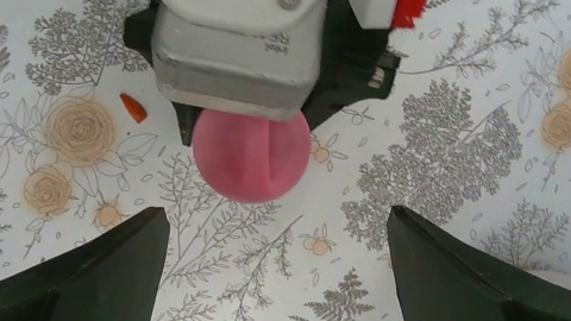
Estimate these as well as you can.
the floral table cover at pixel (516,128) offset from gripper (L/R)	0.16 m to the right
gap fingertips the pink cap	0.02 m
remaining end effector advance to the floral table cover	0.13 m
